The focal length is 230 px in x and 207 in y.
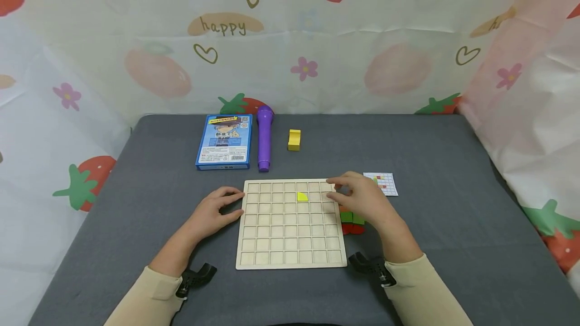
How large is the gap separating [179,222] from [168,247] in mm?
104

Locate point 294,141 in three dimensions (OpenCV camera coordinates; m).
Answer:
(0.003, -0.066, 0.641)

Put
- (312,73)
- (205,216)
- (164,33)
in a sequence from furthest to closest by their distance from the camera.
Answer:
(312,73), (164,33), (205,216)

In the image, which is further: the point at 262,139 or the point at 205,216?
the point at 262,139

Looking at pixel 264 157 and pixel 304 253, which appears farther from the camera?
pixel 264 157

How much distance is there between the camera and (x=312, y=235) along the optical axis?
50.4 cm

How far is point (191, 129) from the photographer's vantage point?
2.352ft

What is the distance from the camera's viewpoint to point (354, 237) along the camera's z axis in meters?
0.504

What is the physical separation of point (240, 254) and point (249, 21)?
21.13 inches

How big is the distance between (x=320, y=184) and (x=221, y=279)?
0.310m

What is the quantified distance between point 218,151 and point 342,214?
355 mm

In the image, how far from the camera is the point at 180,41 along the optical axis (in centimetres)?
52.0

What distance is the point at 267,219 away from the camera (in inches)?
20.63

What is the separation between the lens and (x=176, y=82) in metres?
0.627

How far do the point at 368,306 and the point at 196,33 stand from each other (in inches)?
27.56

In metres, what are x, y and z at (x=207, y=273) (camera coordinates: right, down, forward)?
(-0.160, 0.230, 0.436)

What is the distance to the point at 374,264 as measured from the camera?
0.405 m

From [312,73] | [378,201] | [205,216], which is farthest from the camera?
[312,73]

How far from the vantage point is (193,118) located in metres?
0.762

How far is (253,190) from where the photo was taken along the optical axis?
567 millimetres

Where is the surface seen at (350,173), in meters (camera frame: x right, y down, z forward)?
(0.120, 0.025, 0.487)

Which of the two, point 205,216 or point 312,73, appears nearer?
point 205,216

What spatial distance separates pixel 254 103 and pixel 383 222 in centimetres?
51.6
